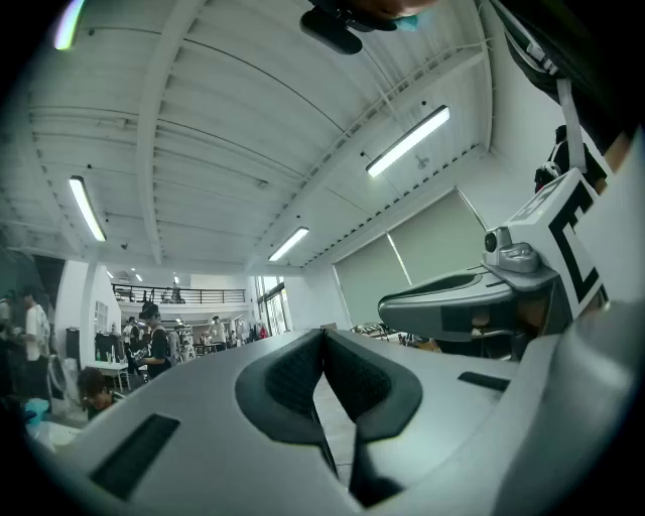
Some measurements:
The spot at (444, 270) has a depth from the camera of 2.71m.
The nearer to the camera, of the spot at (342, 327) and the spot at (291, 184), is the spot at (291, 184).
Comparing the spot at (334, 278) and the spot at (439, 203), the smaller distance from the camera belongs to the spot at (439, 203).
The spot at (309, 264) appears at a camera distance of 4.98m.
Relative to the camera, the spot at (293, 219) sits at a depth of 2.83m.
